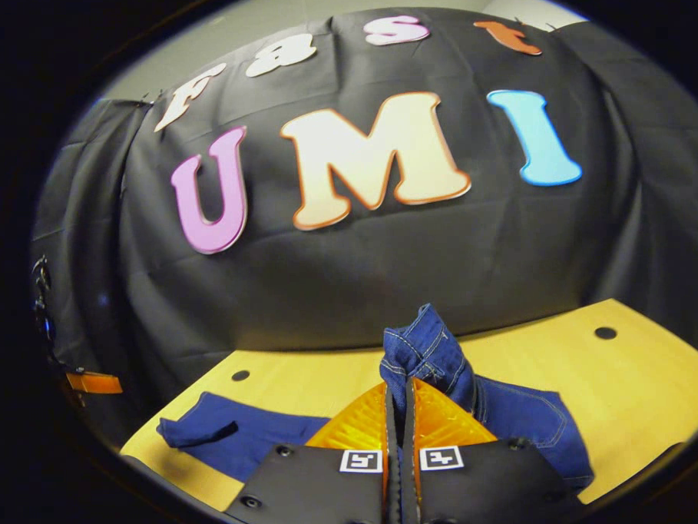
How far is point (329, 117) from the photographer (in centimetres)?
47.3

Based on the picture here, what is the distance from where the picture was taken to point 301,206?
533 millimetres

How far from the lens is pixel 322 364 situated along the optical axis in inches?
21.60

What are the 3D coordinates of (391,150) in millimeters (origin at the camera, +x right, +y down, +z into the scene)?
(79, -273, 472)

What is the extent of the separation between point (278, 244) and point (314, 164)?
0.225 metres

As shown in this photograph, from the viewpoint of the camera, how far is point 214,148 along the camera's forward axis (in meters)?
0.544

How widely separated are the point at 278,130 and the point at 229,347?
73.6cm

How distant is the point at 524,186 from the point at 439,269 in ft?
0.968

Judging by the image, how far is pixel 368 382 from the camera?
0.433 metres

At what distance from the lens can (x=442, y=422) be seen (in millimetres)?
79

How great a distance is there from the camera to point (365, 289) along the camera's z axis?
56.2 cm

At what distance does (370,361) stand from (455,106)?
0.700m

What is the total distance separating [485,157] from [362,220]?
1.042ft

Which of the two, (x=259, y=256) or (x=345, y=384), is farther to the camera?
(x=259, y=256)

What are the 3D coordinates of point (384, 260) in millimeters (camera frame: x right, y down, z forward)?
(77, -3, 532)

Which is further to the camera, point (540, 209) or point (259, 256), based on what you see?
point (259, 256)

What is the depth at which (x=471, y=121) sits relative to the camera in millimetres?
420

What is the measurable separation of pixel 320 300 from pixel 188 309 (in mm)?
506

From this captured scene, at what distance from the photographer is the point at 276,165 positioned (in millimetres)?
522

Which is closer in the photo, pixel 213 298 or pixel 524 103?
pixel 524 103

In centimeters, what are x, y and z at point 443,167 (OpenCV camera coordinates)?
(19.0, -23.0, 45.7)
